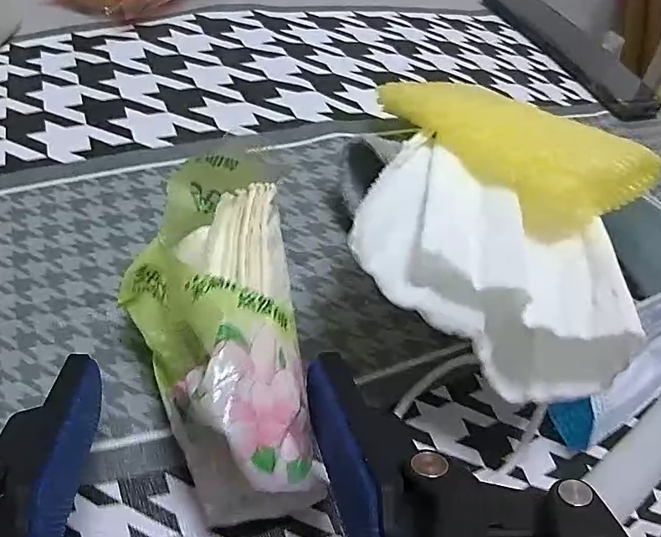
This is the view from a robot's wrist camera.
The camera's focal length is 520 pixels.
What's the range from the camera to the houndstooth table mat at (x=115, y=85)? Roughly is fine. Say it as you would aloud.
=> twenty-one centimetres
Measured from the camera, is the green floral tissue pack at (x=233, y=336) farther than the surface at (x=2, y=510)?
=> yes
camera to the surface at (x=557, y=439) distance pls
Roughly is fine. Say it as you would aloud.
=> fifteen centimetres
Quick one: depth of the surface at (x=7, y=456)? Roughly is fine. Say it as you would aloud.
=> seven centimetres
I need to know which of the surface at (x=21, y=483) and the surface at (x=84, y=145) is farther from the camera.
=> the surface at (x=84, y=145)
